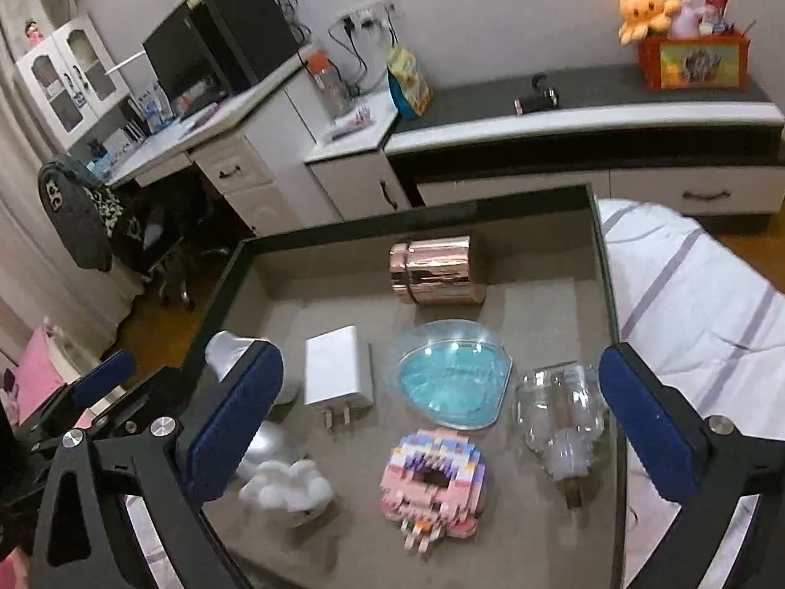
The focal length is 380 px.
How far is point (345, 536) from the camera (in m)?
0.159
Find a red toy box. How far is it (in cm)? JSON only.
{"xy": [695, 60], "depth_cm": 77.3}
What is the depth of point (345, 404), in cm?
21.0
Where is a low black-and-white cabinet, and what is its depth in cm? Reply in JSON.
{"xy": [600, 137], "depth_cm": 90.3}
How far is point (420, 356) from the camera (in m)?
0.231
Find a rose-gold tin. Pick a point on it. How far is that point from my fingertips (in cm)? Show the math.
Where the fingertips would meet: at (441, 343), depth: about 12.9 cm
Rose-gold tin: at (437, 269), depth: about 22.5 cm
Forward = object depth - fingertip depth = 22.5 - 12.9 = 9.6 cm
Right of the fingertips: about -0.2 cm
Down from the fingertips: about -1.8 cm
Total distance = sqrt(forward^2 + right^2 + down^2) = sqrt(9.6^2 + (-0.2)^2 + (-1.8)^2) = 9.8 cm
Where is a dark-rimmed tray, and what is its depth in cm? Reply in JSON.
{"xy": [607, 284], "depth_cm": 17.0}
